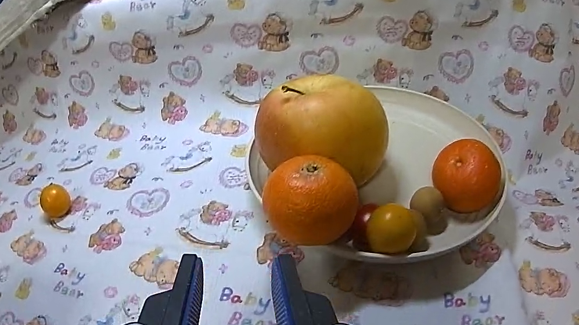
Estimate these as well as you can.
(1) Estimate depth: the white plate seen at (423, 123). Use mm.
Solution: 282 mm
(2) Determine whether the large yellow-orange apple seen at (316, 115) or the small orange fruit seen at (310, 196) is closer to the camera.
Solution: The small orange fruit
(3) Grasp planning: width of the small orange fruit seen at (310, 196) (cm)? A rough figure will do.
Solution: 5 cm
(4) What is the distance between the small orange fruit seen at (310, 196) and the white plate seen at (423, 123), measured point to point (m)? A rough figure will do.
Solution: 0.18 m
